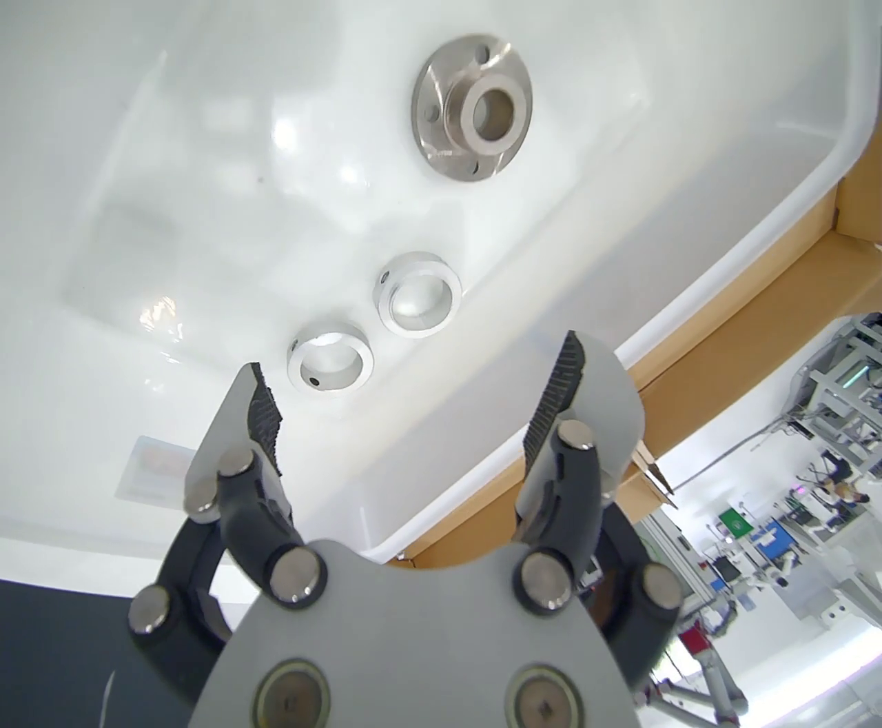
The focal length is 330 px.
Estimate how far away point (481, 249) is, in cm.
19.2
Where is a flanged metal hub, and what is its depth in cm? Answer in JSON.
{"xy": [473, 94], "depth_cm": 12.0}
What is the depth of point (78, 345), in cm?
15.3
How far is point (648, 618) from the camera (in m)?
0.06
